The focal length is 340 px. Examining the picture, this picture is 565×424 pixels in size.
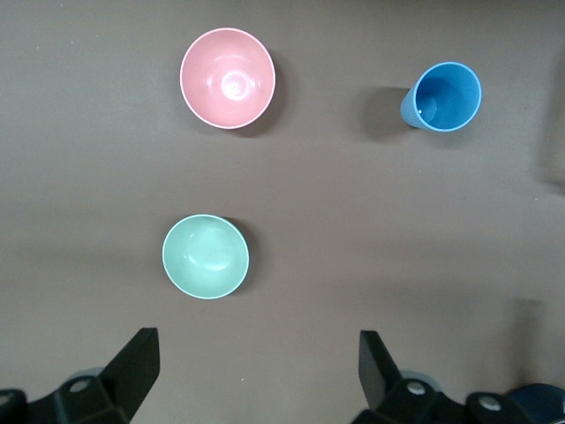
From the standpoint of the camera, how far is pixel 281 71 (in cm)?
52.6

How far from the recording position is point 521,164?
532mm

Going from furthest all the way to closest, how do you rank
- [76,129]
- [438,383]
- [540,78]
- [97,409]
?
1. [438,383]
2. [76,129]
3. [540,78]
4. [97,409]

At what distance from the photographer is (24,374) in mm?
643

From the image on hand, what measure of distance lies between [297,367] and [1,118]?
2.155 ft

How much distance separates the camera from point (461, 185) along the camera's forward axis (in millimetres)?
542

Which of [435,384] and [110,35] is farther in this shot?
[435,384]

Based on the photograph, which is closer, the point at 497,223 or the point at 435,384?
the point at 497,223

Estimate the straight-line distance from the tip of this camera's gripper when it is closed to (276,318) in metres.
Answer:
0.451

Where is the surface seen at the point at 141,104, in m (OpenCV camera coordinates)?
(-0.230, -0.175, 0.546)

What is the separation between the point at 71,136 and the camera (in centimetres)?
56.1

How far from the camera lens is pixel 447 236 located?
1.826ft

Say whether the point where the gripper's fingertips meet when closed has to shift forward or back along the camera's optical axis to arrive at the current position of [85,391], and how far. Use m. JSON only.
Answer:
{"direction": "back", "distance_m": 0.061}

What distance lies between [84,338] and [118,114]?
411 millimetres

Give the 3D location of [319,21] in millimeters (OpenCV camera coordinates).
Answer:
(52, -289, 511)

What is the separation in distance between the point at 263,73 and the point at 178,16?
166 millimetres

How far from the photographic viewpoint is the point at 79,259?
59.7cm

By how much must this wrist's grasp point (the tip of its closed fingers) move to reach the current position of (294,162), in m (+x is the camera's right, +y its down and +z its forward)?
(0.026, -0.142, 0.386)

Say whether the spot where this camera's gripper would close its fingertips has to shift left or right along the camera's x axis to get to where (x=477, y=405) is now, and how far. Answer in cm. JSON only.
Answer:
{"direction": "right", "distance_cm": 6.5}

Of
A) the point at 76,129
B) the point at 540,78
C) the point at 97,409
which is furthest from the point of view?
the point at 76,129

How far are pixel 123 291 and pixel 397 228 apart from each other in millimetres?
488

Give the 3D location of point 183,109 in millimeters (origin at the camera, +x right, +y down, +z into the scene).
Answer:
(-162, -167, 544)

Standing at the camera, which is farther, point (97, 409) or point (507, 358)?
point (507, 358)

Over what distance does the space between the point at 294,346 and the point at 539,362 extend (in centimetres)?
42.5

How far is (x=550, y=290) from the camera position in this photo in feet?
1.847

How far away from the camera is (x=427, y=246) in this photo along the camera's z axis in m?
0.561

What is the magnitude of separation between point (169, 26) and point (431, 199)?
1.616 ft
